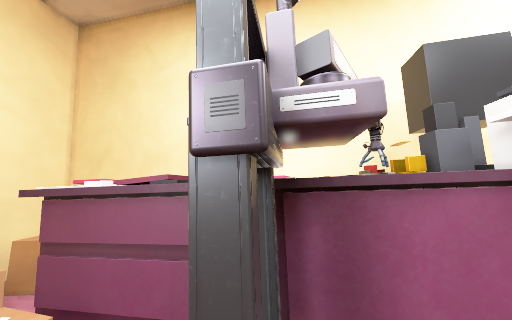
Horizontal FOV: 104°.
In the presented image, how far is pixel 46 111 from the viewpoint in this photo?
2133 millimetres

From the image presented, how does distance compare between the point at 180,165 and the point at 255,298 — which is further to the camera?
the point at 180,165

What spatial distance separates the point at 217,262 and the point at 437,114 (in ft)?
3.520

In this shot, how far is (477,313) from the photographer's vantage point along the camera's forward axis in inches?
26.77

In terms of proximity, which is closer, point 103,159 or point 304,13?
point 304,13

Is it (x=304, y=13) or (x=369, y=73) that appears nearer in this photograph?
(x=369, y=73)

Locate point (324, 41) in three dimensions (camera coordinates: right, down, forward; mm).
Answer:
(169, -292, 492)

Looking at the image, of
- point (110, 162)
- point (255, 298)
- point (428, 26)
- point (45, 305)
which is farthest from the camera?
point (110, 162)

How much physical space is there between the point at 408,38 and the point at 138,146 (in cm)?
280.2

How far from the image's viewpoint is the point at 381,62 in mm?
1780

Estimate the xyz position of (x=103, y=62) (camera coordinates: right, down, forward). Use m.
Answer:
(-1.817, -1.162, 2.385)

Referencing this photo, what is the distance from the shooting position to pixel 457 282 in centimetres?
69.9

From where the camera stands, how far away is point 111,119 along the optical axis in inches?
89.63

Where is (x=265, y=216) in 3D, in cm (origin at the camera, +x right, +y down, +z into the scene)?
(3.2, 19.3, 68.5)

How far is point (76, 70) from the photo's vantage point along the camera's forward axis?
8.046ft

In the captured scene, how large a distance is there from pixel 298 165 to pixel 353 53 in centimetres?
114.5

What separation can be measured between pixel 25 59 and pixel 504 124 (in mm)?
3568

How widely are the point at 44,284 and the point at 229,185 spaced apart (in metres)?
1.369

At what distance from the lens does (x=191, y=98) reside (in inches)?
14.50

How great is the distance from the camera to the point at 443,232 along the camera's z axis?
722 millimetres

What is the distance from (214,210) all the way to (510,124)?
3.643 ft

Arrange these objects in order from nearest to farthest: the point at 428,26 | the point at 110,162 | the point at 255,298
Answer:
the point at 255,298 < the point at 428,26 < the point at 110,162

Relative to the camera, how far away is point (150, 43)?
2.282 m
